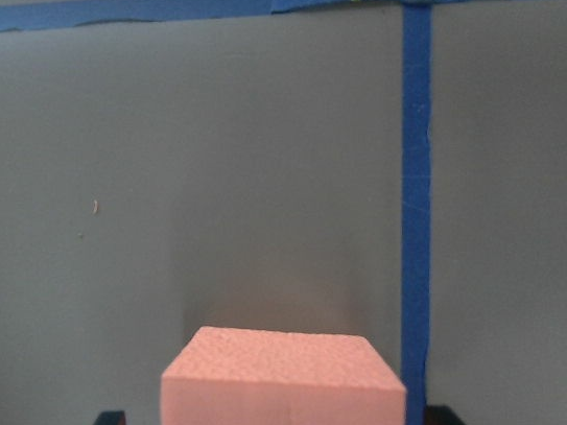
Question: Horizontal and vertical move so the jaws point at the orange block located at (270, 412) (cm)? Format: JSON Count left and down as positive.
Answer: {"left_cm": 0.3, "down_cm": -2.2}

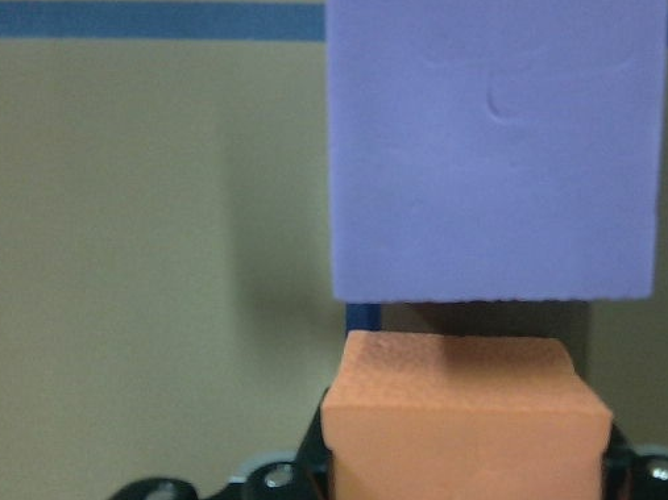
Question: Horizontal and vertical move so the jaws point at the purple block located at (497, 82) (cm)? Format: JSON Use signs: + is left and down.
Answer: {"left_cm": -0.4, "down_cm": -8.0}

